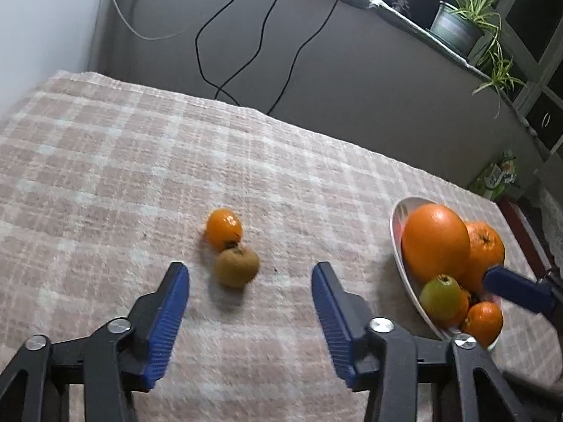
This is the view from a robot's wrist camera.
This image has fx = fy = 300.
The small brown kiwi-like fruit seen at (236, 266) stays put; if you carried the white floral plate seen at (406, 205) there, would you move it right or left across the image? left
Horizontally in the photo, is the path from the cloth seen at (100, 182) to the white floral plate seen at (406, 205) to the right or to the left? right
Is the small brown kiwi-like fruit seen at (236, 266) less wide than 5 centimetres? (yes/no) yes
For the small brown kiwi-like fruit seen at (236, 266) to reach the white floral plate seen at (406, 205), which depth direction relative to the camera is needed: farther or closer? farther
